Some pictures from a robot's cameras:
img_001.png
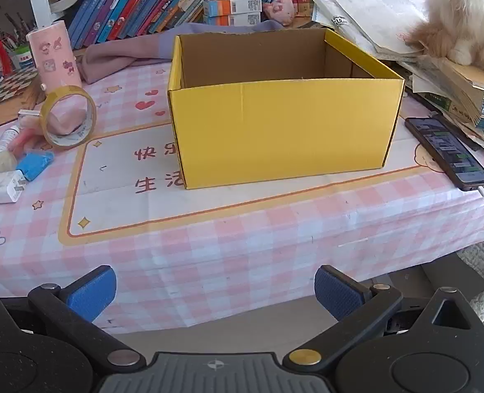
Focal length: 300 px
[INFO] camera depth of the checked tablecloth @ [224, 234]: 11.3in
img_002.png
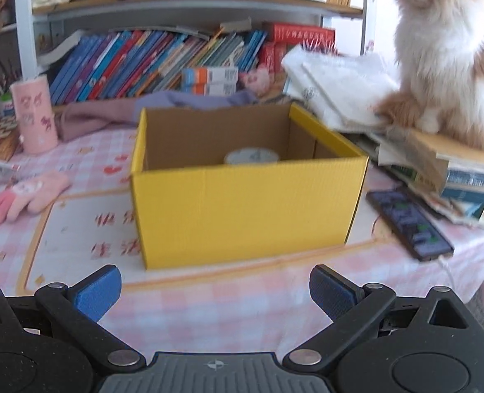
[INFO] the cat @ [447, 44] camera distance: 13.8in
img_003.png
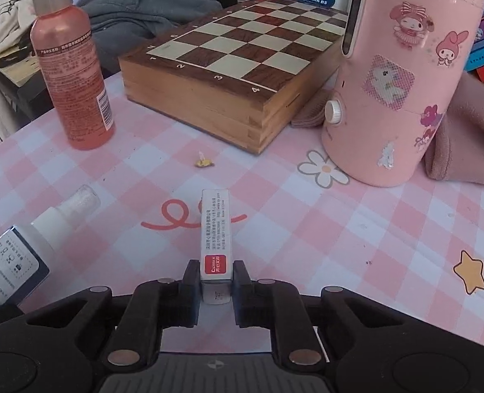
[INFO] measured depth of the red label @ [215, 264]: 5.0in
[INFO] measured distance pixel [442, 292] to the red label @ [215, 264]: 6.0in
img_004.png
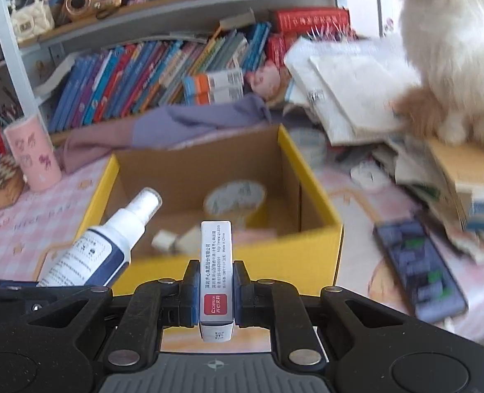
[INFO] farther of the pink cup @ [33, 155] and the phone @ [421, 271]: The pink cup
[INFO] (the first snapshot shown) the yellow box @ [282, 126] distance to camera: 11.3in
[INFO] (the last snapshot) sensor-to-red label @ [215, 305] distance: 4.4in
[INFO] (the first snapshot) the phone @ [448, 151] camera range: 14.3in
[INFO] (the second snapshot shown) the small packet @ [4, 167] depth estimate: 16.6in
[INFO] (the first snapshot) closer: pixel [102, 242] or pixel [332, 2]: Pixel [102, 242]
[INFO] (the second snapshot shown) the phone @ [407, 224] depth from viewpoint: 15.4in
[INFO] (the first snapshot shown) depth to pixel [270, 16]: 27.2in
